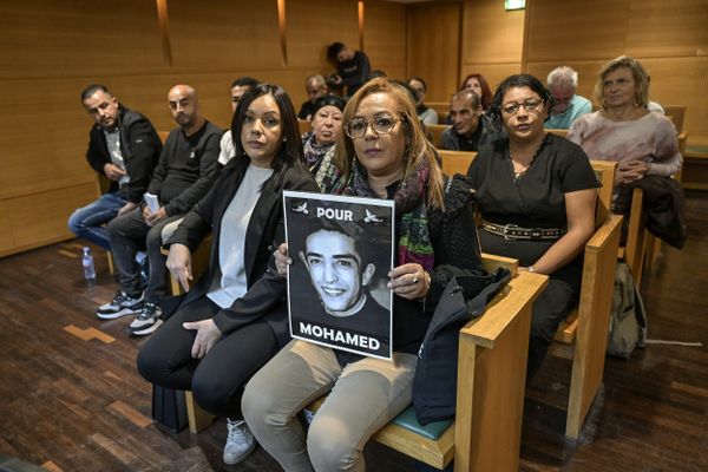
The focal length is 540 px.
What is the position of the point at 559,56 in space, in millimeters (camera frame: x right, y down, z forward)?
(2405, -2102, 6324)

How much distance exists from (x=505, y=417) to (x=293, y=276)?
2.24ft

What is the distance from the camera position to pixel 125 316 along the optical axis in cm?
312

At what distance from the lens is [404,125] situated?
4.82ft

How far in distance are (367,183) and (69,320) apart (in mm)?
2363

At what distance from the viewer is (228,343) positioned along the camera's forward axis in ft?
5.33

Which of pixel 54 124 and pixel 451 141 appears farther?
pixel 54 124

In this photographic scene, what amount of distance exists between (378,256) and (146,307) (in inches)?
83.1

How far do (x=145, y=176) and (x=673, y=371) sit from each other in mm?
3043

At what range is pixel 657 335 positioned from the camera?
273 centimetres

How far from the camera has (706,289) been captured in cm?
328

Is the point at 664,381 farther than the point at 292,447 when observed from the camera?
Yes

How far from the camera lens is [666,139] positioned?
2658 millimetres

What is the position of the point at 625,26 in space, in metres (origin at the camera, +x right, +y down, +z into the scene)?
(3.03, -2.34, 6.04)

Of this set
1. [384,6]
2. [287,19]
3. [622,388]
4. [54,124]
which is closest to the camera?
[622,388]

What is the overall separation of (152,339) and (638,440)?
174 cm

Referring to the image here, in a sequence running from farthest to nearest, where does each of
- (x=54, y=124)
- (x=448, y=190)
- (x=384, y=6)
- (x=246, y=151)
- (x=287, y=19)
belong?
(x=384, y=6) → (x=287, y=19) → (x=54, y=124) → (x=246, y=151) → (x=448, y=190)

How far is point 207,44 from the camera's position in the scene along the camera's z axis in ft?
18.5

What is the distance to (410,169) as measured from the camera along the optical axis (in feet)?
4.79

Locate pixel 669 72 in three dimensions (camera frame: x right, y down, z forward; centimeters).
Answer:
(347, -179, 595)

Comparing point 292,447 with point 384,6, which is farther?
point 384,6

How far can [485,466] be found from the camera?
1363 mm

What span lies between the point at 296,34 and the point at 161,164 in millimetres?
3980
